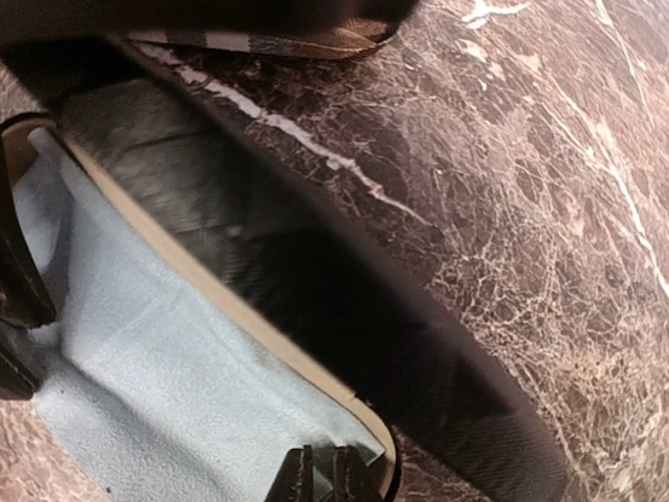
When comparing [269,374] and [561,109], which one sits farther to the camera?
[561,109]

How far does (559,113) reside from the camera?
0.174 meters

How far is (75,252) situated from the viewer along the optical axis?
0.350 ft

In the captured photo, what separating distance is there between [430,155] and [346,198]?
0.038 meters

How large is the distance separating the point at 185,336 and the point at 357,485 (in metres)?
0.061

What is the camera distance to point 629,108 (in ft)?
0.637

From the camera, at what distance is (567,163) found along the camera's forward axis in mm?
164

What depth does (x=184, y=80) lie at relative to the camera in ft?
0.452

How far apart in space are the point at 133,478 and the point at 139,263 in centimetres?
6.1

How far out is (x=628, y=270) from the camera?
15.5cm

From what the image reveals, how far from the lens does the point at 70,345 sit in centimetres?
9.9

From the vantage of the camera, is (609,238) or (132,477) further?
(609,238)

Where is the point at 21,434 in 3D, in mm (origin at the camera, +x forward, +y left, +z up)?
(91, 93, -55)

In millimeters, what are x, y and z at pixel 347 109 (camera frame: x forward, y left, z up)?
(147, -5, 52)

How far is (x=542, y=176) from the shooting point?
15.8 cm

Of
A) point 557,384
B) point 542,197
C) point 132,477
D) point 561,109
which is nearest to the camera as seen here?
point 132,477

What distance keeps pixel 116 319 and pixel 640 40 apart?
37.2 centimetres

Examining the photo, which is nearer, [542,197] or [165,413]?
[165,413]

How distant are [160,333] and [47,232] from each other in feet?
0.161

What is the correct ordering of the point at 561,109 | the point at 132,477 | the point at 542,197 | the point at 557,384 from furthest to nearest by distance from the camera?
1. the point at 561,109
2. the point at 542,197
3. the point at 557,384
4. the point at 132,477

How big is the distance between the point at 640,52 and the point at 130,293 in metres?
0.345

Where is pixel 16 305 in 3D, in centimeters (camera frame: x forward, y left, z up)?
(8.5, 8.2, -1.4)

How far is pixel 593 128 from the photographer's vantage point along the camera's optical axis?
0.177 metres
